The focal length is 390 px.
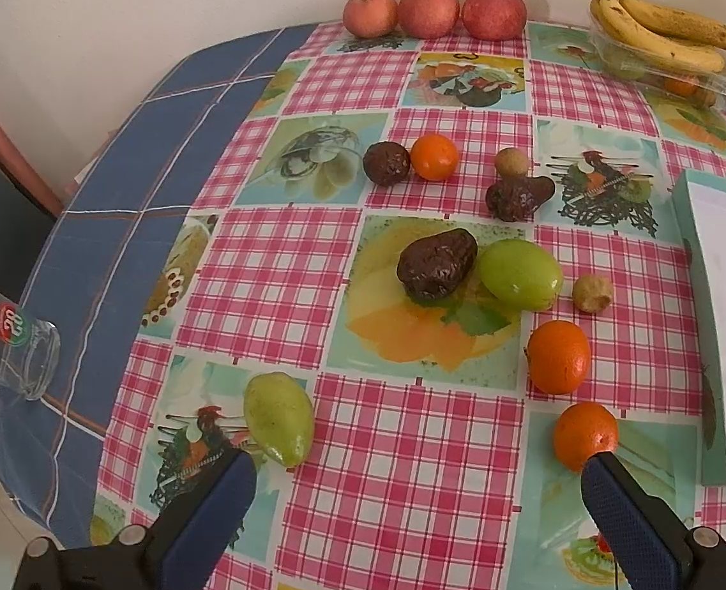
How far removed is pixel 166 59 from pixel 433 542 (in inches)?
32.49

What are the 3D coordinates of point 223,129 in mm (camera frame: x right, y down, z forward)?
(-157, -184, 389)

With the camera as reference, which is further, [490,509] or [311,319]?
[311,319]

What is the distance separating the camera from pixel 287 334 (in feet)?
0.82

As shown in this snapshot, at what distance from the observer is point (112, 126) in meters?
0.73

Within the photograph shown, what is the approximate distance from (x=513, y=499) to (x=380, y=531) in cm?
7.2

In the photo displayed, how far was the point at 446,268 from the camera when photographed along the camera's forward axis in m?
0.22

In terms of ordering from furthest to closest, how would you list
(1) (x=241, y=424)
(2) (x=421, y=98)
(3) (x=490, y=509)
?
(2) (x=421, y=98), (1) (x=241, y=424), (3) (x=490, y=509)

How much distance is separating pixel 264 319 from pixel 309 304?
3.3 centimetres

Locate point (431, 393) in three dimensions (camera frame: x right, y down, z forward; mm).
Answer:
(38, 54, 210)

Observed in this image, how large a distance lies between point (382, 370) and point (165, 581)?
0.18m

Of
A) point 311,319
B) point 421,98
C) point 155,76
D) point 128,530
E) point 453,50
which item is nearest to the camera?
point 128,530

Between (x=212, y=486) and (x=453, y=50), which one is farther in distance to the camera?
(x=453, y=50)

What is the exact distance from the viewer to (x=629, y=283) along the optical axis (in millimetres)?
213

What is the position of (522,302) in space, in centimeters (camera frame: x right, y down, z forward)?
(8.7, 0.3, 20.3)

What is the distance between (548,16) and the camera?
0.39m

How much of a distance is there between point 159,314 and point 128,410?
0.259ft

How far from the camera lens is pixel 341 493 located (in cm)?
19.2

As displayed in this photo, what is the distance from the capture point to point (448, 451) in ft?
0.63

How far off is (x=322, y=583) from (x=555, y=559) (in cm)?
12.5

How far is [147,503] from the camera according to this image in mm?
212

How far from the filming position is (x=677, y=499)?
0.473 feet

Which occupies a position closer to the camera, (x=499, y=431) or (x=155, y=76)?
(x=499, y=431)
